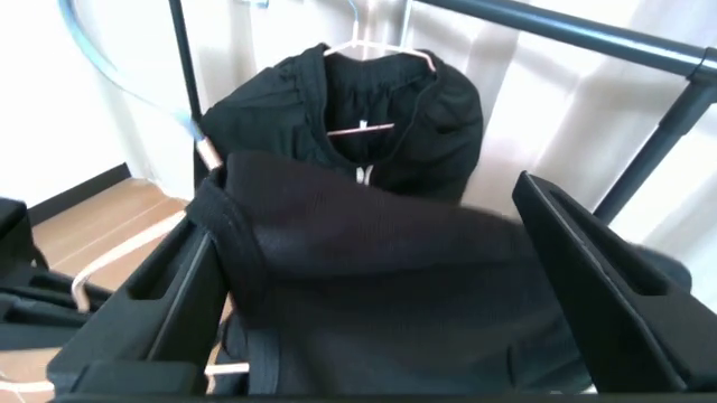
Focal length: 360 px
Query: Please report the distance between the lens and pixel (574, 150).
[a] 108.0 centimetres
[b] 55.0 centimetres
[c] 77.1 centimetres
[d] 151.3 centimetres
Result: b
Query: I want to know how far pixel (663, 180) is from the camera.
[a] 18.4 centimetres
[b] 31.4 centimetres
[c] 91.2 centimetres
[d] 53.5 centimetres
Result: d
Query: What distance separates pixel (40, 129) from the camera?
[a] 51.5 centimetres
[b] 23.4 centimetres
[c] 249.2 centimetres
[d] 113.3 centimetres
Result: d
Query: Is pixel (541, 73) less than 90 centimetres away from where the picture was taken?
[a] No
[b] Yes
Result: b
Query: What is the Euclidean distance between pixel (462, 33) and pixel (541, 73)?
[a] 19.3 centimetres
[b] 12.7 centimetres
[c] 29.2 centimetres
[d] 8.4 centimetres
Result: b
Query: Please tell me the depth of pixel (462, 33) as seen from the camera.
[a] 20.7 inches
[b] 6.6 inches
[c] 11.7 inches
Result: a
